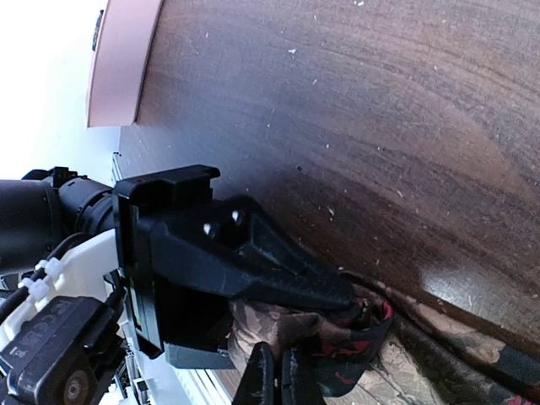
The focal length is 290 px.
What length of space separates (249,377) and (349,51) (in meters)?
0.131

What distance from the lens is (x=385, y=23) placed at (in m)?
0.099

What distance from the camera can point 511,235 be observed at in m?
0.070

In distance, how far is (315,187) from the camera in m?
0.137

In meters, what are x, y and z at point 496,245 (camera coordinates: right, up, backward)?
(0.074, -0.015, -0.074)

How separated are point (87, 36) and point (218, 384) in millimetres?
658

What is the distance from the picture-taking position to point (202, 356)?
0.114 m

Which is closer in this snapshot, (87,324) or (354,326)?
(87,324)

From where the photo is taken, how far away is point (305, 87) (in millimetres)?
138

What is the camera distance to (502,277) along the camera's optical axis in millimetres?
72

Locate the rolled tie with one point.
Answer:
(337, 328)

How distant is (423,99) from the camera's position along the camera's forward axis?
0.091m

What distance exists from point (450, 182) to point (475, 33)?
0.183 ft

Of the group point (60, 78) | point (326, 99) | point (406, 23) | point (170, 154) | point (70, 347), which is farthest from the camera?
point (60, 78)

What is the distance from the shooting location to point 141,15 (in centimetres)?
32.3

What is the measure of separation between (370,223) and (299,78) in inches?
3.23

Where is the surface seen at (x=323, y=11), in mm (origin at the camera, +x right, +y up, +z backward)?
(25, 97, -123)

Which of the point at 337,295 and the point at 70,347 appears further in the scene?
the point at 337,295
